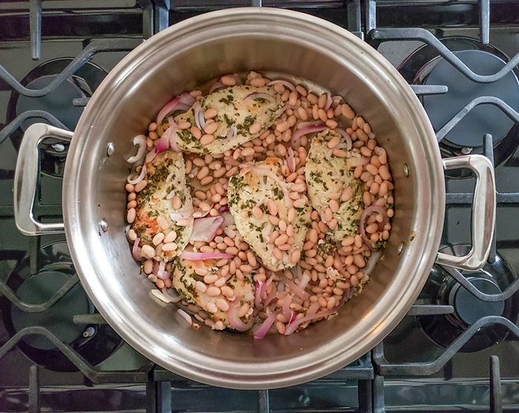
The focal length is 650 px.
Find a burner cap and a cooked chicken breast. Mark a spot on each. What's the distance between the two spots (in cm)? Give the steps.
Burner cap: at (55, 313), depth ≈ 65.7 cm
Cooked chicken breast: at (334, 182), depth ≈ 63.6 cm
Offset across the image ≈ 31.1 cm
Depth offset = 65.7 - 63.6 = 2.1 cm
Total distance = √(offset across the image² + depth offset²) = √(31.1² + 2.1²) = 31.2 cm
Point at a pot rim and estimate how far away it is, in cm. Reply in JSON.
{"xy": [309, 360], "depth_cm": 57.2}
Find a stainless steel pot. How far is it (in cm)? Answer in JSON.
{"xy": [196, 67], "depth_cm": 61.5}
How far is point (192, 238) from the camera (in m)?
0.65
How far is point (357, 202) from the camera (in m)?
0.63
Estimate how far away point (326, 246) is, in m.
0.65
